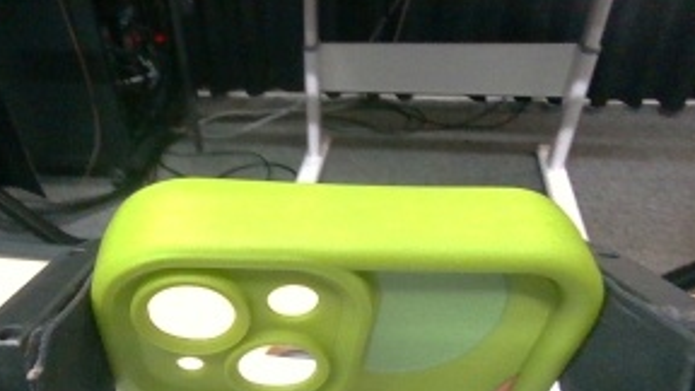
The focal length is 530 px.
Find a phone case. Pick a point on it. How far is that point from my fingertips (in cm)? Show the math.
Where the fingertips would meet: pixel (320, 268), depth ≈ 11.2 cm
Phone case: pixel (346, 324), depth ≈ 7.6 cm
Forward = object depth − fingertip depth = 7.6 − 11.2 = -3.6 cm
Right of the fingertips ≈ 0.1 cm
Down from the fingertips ≈ 0.6 cm
Straight-line distance = √(forward² + right² + down²) = √((-3.6)² + 0.1² + 0.6²) = 3.7 cm
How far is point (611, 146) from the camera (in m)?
1.77
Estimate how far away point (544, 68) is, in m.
1.47
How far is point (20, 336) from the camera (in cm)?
6.4
